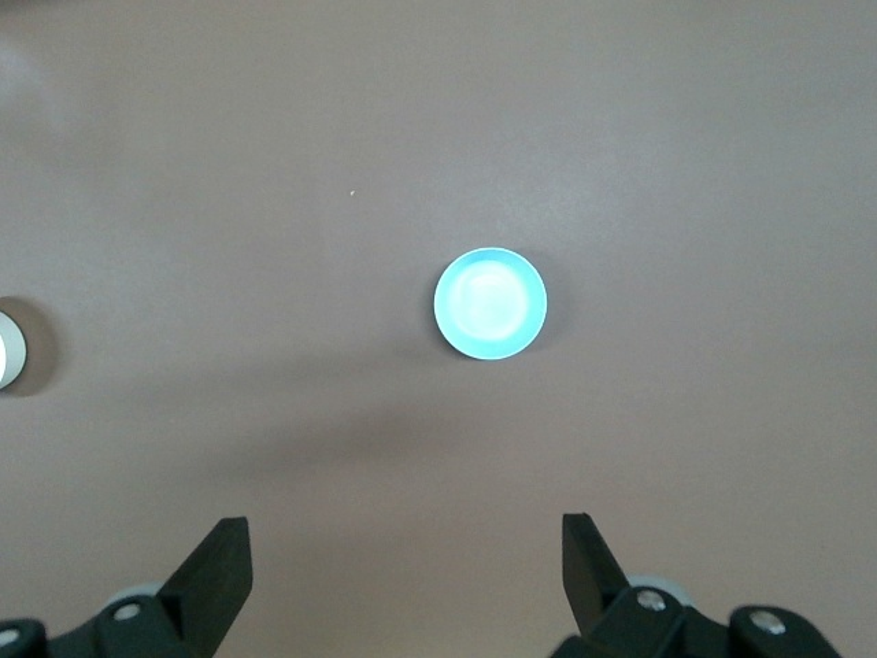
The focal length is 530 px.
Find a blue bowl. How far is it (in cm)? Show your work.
Pixel: (491, 306)
Edges: (433, 304), (547, 304)
Size in pixels = 547 − 433 = 114 px
Real size ≈ 12.3 cm
Depth = focal length × real size ÷ size in pixels = 530 × 12.3 ÷ 114 = 57.2 cm
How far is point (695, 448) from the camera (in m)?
0.618
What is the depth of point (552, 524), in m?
0.633
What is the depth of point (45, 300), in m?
0.617
